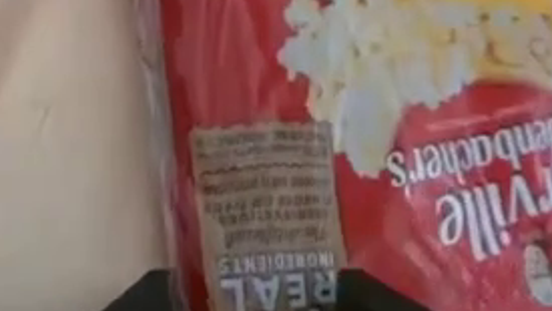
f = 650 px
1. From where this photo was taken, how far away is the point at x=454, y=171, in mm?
Close to 136 mm.
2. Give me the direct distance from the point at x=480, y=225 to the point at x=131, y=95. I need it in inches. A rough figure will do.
approx 3 in
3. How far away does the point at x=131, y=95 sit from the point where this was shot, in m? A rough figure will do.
About 0.11 m from the camera.
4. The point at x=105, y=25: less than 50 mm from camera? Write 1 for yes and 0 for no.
0
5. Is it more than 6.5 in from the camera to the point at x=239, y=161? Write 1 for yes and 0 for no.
0
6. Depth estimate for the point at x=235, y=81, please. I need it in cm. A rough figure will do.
It's about 11 cm away.
